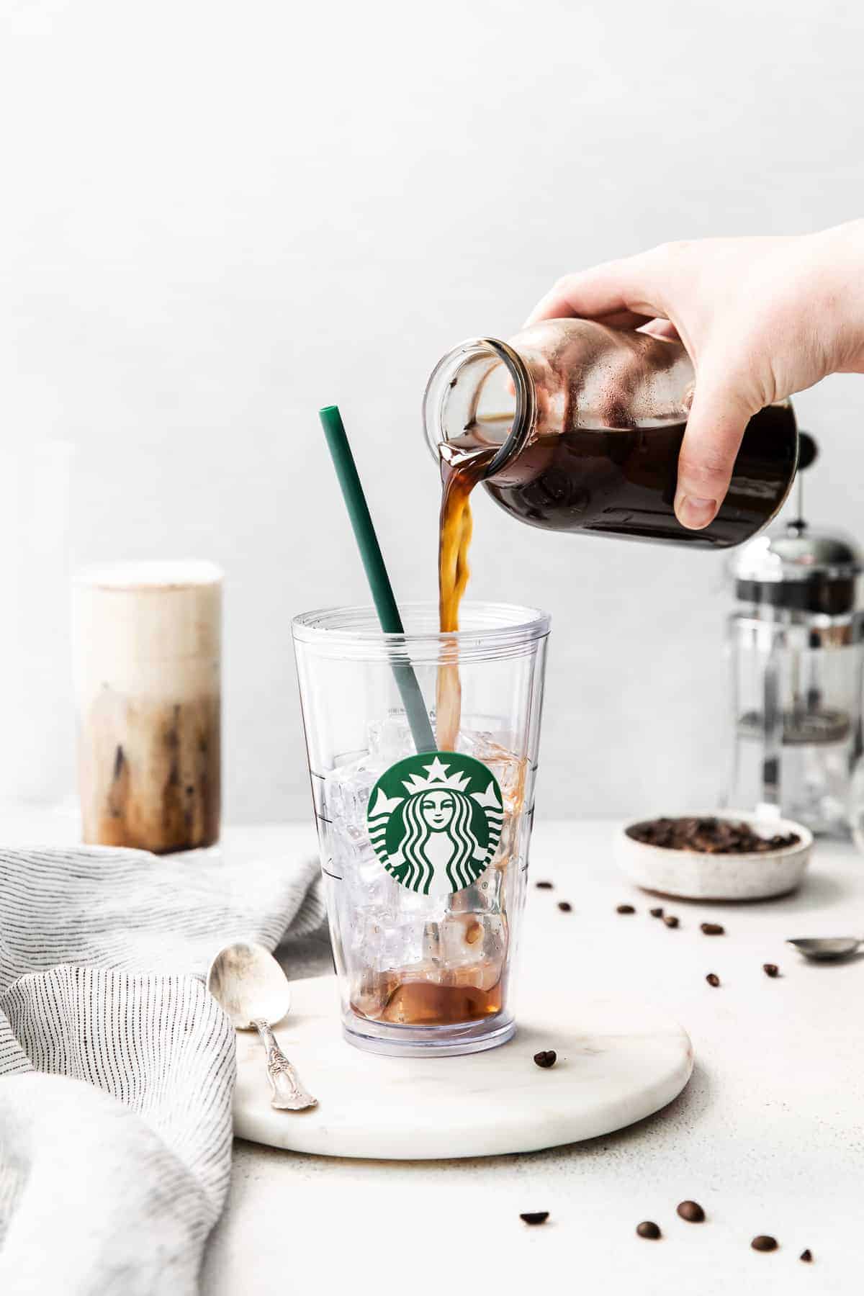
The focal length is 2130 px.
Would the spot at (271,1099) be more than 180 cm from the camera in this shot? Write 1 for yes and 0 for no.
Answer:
0
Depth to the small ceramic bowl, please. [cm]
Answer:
101.5 cm.
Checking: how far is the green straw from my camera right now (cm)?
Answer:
80.4 cm.
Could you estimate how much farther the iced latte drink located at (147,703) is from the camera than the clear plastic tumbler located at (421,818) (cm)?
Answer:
28.2 cm.
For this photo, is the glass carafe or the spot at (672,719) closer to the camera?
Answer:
The glass carafe.
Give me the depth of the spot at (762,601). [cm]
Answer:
114.7 cm.
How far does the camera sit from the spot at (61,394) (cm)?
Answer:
119.5 cm.
